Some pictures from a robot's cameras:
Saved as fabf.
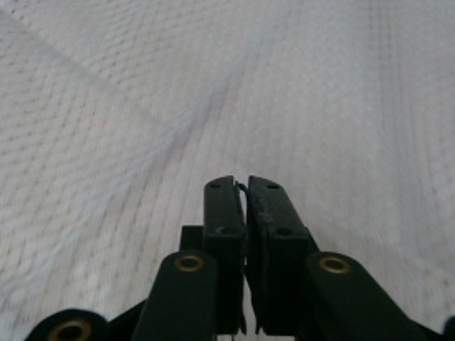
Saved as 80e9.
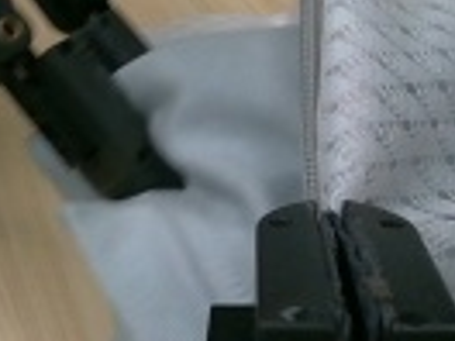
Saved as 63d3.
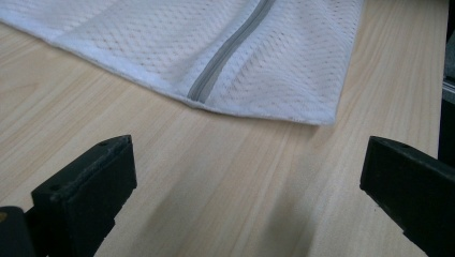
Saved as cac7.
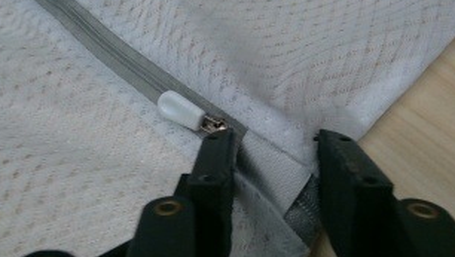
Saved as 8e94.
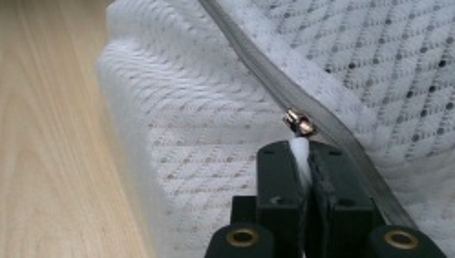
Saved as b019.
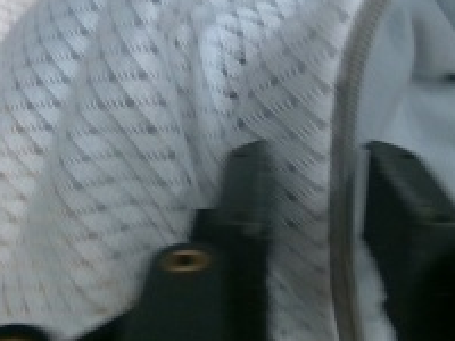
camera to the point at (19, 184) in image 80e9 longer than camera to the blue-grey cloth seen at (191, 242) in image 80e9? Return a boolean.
True
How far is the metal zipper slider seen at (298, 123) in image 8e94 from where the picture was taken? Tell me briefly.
About 11.2 cm from the camera.
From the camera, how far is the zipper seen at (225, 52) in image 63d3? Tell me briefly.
Close to 17.2 cm.
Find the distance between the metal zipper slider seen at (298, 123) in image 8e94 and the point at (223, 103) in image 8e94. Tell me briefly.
3.4 cm or so.
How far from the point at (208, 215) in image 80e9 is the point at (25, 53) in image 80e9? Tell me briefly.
Just about 5.0 cm.
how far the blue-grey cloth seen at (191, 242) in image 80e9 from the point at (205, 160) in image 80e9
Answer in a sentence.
My estimate is 2.0 cm.
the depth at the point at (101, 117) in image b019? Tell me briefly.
13.8 cm.
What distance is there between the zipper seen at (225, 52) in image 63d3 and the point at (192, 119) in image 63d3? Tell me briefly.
About 6.2 cm.
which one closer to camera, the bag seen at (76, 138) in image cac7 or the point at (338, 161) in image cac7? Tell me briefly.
Going with the point at (338, 161) in image cac7.
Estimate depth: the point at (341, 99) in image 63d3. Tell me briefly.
Estimated at 15.9 cm.
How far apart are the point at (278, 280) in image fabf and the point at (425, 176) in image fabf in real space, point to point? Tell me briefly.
Somewhere around 11.4 cm.
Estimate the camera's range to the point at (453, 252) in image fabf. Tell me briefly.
Roughly 14.3 cm from the viewpoint.
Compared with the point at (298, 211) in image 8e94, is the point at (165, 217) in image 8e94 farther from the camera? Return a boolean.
True
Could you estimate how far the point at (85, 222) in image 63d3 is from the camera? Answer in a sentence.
I'd estimate 6.1 cm.
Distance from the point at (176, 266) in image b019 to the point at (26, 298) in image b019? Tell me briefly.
About 9.9 cm apart.
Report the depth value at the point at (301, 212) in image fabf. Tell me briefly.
About 14.9 cm.
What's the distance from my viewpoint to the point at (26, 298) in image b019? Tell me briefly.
About 15.3 cm.
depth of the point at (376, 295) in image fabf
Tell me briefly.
6.0 cm or so.
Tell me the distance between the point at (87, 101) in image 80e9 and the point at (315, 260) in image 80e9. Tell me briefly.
roughly 8.3 cm
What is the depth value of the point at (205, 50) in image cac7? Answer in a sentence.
That's 12.8 cm.
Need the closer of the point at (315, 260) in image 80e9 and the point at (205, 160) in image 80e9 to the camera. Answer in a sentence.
The point at (315, 260) in image 80e9 is closest.
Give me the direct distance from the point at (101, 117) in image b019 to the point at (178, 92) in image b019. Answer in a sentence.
They're about 2.2 cm apart.
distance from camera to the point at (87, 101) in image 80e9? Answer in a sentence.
It's 15.7 cm away.
